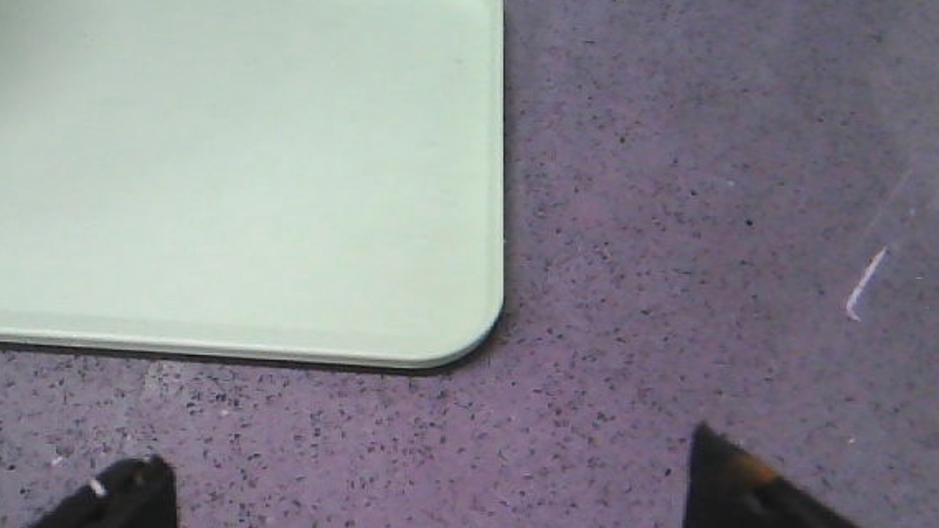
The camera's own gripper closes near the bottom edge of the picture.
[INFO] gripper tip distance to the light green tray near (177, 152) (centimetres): 29.3
